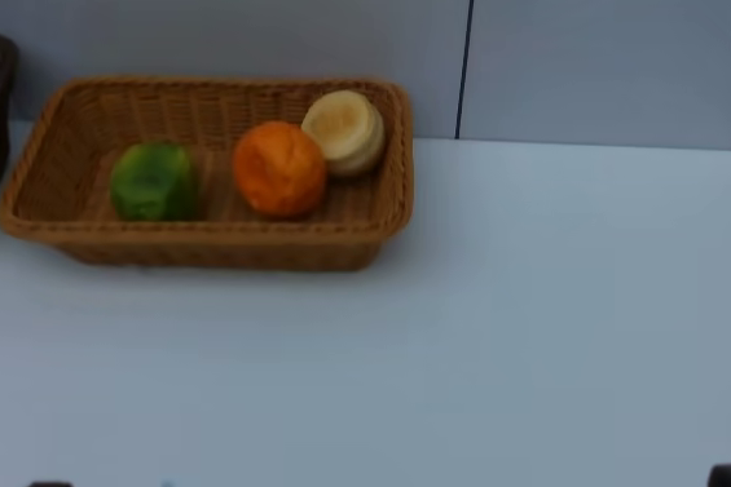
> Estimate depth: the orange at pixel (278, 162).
23.1 inches.
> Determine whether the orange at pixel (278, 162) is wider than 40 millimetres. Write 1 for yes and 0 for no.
1
